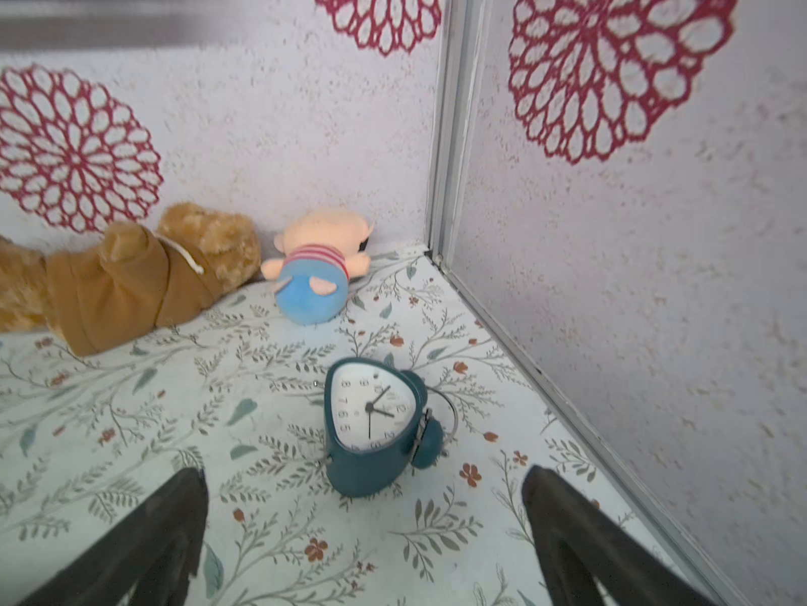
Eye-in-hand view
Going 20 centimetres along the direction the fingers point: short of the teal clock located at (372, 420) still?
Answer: No
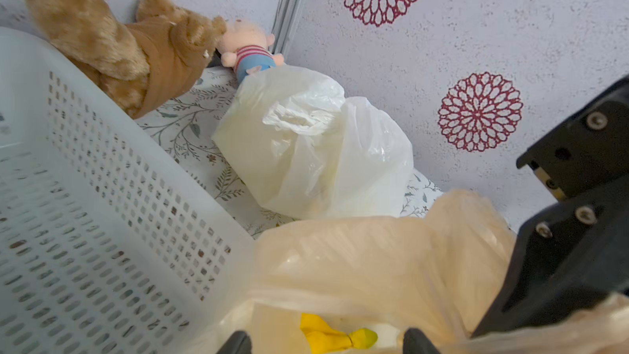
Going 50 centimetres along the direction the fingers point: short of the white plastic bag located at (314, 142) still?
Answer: No
